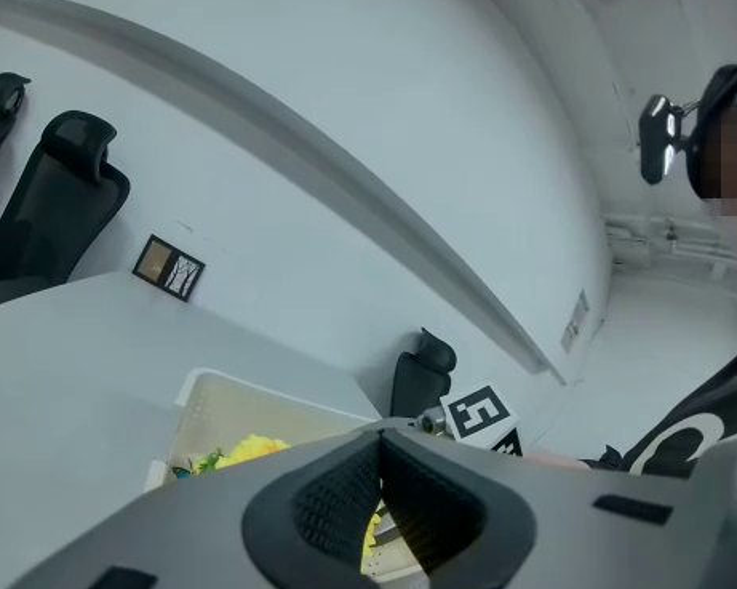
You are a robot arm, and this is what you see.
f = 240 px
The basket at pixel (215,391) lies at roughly 1 foot from the camera.
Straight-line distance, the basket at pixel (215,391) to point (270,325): 2 feet.
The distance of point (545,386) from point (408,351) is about 7 feet.
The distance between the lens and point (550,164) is 4 feet.
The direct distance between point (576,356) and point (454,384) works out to 6 feet.
